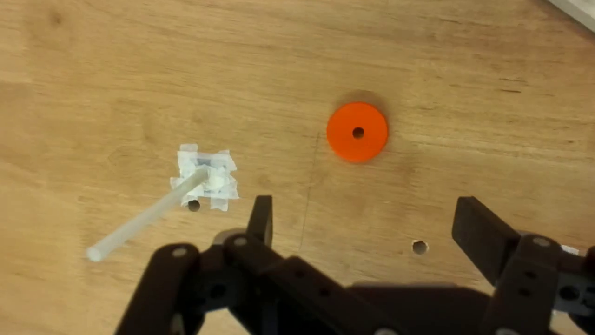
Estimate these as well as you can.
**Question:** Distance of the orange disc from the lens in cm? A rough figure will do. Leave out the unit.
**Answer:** 21

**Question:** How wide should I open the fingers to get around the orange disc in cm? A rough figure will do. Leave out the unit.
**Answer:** 4

